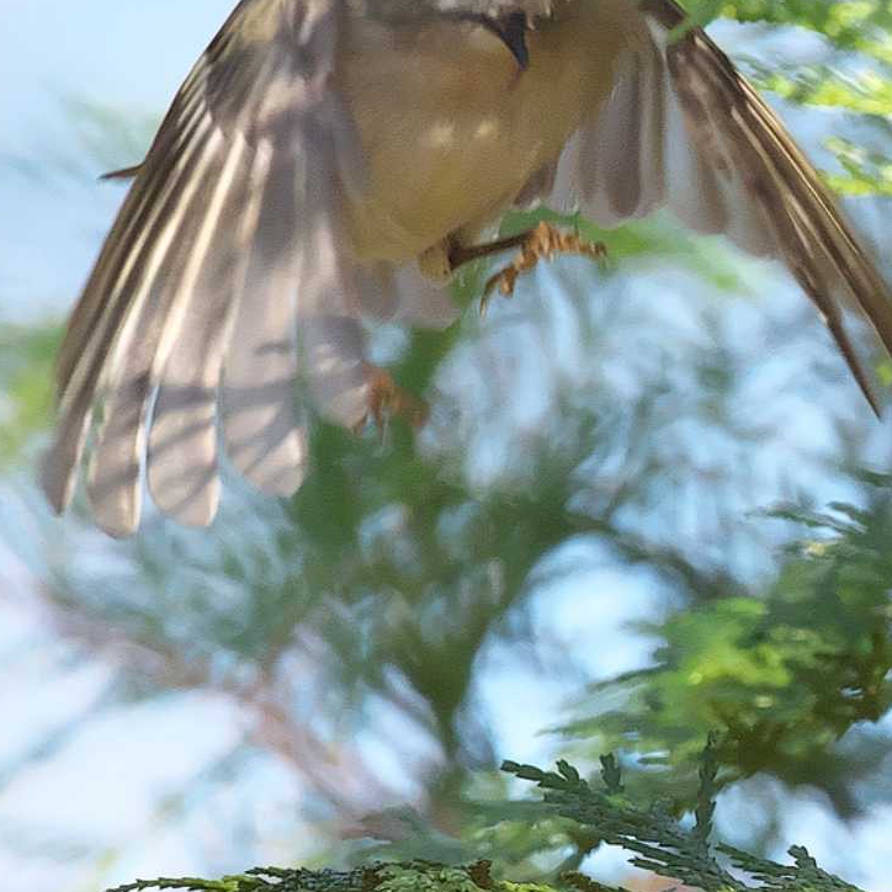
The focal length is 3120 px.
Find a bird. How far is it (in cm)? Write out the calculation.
Location: (412, 184)
Opposite edges: (57, 357), (707, 40)
Apparent size = √((707 - 57)² + (357 - 40)²) = 723 px
True size ≈ 6.0 cm
Depth = focal length · true size / apparent size = 3120 · 6.0 / 723 = 25.9 cm
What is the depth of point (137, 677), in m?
0.34
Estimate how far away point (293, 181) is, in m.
0.26
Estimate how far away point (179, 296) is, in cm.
25.1
